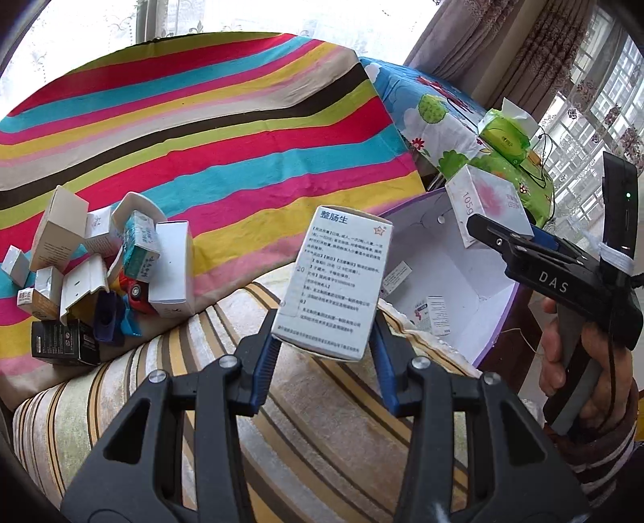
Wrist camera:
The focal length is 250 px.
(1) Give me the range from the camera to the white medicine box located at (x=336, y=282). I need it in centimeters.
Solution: approximately 9.9 cm
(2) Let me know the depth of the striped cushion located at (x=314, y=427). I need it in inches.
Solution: approximately 4.1 in
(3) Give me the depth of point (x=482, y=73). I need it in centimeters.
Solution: approximately 71.0 cm
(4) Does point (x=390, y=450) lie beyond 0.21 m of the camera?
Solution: no
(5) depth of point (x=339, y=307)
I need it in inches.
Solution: approximately 3.7 in
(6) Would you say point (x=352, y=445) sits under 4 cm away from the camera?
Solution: no
